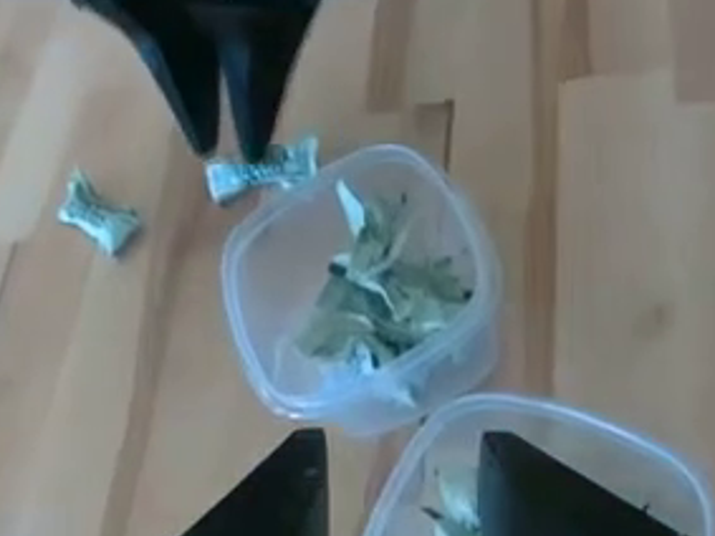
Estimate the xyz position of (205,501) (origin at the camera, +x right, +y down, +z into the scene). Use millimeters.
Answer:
(-58, 89, 305)

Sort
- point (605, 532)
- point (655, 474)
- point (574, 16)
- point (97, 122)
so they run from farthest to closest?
point (97, 122) → point (574, 16) → point (655, 474) → point (605, 532)

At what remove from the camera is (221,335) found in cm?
34.3

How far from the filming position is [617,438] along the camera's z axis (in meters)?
0.263

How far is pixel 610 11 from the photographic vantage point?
353 millimetres

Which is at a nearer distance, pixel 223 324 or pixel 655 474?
pixel 655 474

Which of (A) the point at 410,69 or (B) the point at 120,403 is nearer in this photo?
(B) the point at 120,403

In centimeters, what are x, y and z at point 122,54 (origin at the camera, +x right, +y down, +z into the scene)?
(-13.4, -12.0, 46.7)

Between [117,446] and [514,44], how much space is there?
0.791ft

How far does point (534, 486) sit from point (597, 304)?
0.213m

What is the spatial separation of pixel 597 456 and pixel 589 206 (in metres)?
0.097

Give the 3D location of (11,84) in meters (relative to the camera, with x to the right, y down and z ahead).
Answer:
(-0.210, -0.111, 0.496)

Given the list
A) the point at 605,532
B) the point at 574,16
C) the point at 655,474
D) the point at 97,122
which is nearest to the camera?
the point at 605,532

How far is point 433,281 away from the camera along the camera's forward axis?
0.840 feet

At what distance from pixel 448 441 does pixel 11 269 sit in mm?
255

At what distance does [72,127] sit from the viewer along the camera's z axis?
1.482 feet

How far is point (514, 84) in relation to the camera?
35.3cm

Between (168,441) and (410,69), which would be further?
(410,69)

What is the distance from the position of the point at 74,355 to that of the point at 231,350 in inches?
3.26

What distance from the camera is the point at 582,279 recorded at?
296 millimetres

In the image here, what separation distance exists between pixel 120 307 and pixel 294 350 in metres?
0.143

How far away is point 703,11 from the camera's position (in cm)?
33.6

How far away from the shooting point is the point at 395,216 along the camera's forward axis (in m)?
0.277
